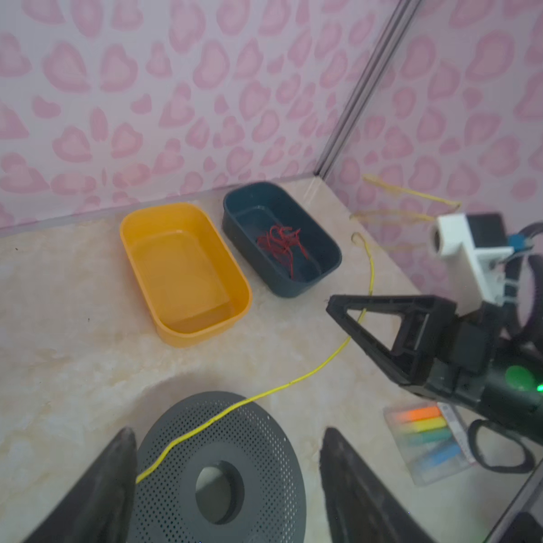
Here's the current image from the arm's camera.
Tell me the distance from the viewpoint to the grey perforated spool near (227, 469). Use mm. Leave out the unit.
368
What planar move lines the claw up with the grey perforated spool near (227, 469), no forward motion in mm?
4 right; 277 down
